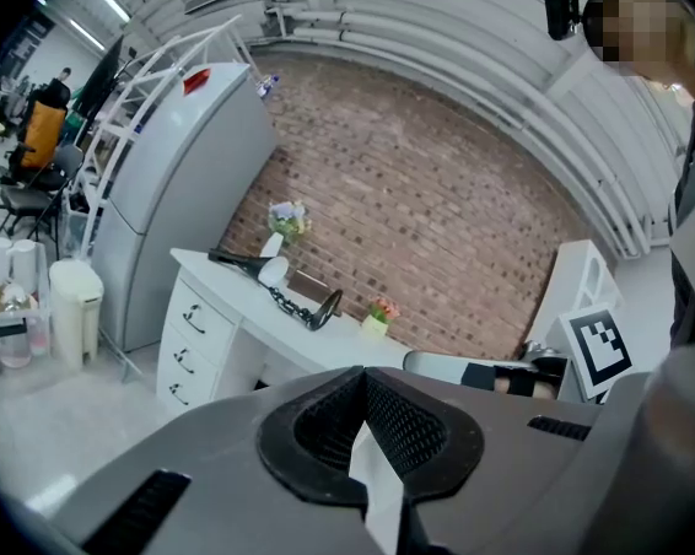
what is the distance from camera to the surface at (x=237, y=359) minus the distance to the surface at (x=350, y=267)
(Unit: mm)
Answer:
-431
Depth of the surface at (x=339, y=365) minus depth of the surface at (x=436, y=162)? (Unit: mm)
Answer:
-516
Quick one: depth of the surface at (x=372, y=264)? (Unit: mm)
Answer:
1026
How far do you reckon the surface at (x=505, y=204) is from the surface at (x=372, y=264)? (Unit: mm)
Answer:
993
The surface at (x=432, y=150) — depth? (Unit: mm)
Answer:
980
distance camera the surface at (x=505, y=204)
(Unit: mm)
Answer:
946
